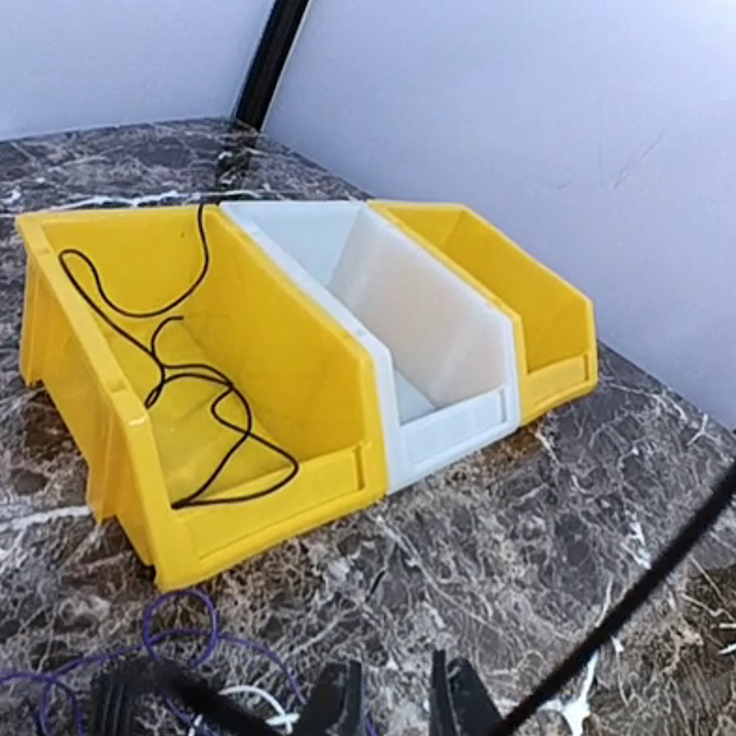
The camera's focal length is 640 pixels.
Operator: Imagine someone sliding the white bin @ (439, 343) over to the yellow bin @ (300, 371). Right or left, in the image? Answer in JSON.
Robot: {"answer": "left"}
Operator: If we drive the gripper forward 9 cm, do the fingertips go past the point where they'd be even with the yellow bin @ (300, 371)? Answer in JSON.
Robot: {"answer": false}
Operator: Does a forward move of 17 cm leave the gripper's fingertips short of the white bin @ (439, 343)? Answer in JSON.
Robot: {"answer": true}
